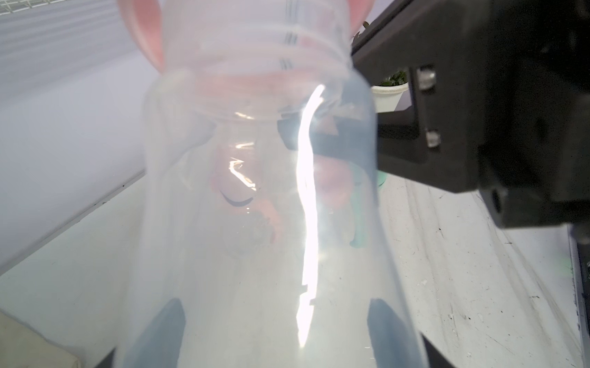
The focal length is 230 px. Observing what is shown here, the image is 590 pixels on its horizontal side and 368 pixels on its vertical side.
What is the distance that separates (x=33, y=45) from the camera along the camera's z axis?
0.906 ft

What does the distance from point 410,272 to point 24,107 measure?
609mm

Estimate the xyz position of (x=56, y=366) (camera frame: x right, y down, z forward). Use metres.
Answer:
(-0.283, 0.203, 0.261)

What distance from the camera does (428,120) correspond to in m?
0.081

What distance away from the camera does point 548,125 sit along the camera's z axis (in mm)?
62

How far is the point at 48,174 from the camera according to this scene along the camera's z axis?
348 millimetres

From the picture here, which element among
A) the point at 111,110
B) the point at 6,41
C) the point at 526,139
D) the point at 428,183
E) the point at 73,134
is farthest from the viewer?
the point at 111,110

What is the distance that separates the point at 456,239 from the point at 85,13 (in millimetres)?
673

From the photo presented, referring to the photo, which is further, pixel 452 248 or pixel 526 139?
pixel 452 248

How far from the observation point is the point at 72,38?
0.306 metres

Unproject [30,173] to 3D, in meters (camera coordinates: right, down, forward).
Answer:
(-0.410, -0.015, 0.329)

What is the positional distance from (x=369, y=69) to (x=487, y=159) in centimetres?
4.7

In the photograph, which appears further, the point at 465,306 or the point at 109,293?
the point at 465,306

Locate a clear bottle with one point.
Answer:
[239,205]

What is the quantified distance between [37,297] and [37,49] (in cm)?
32.5

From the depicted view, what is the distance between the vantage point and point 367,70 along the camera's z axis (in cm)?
8.5

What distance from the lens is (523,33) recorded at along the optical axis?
0.195 ft

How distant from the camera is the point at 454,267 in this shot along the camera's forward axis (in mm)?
393
